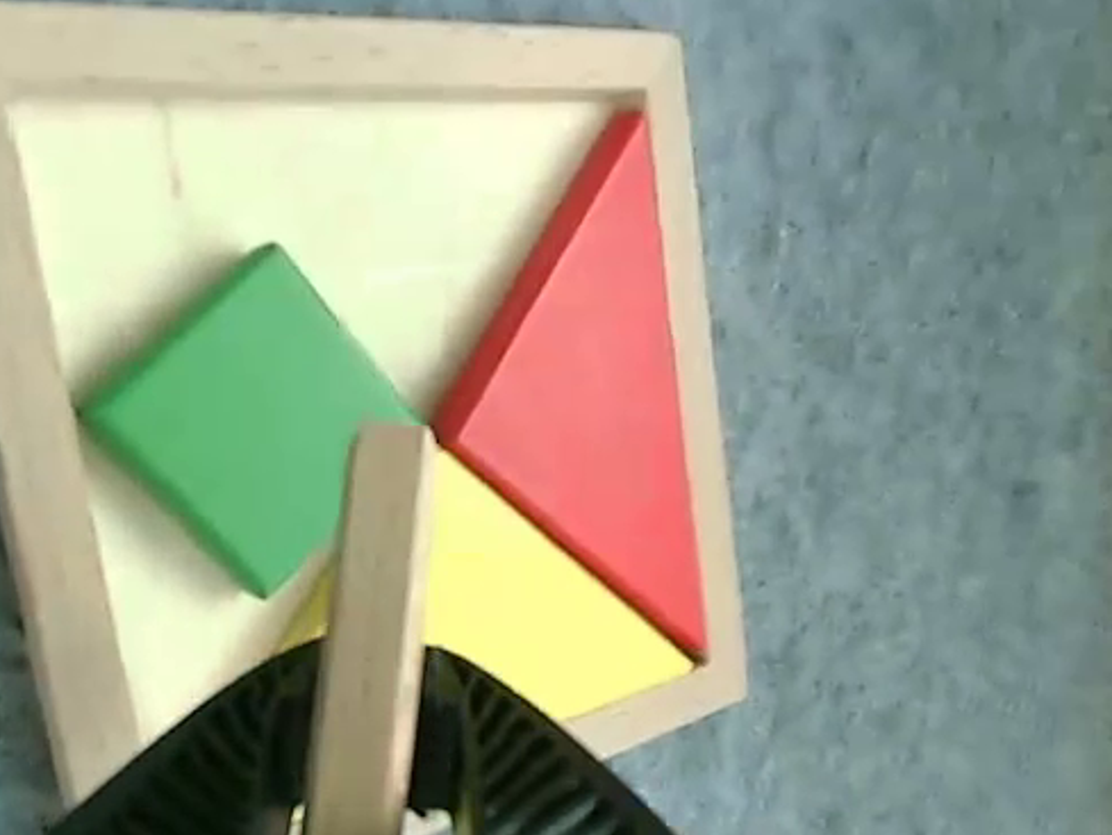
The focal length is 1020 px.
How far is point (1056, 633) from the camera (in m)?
0.29
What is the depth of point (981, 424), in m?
0.26
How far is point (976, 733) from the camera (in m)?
0.27
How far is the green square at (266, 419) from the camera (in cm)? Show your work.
Real span ≈ 3.6 cm
Opposite edges: (166, 506), (359, 339)
Apparent span = √((359 - 166)² + (506 - 339)²) = 255 px
Distance = focal length × real span / apparent span = 1020 × 3.6 / 255 = 14.4 cm
